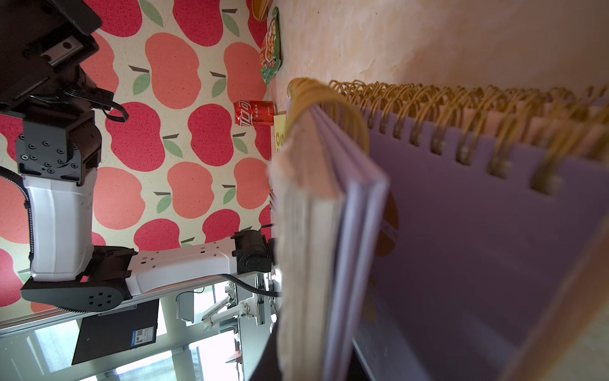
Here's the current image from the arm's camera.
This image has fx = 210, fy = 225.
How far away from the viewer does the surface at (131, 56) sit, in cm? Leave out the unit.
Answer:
58.3
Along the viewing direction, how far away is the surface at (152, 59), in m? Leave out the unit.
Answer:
0.600
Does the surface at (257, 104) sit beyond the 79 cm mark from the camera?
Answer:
No
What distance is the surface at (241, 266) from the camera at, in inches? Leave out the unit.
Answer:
18.3
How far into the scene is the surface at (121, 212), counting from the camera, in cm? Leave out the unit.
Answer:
67.2
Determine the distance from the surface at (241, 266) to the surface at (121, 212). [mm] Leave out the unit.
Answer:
496
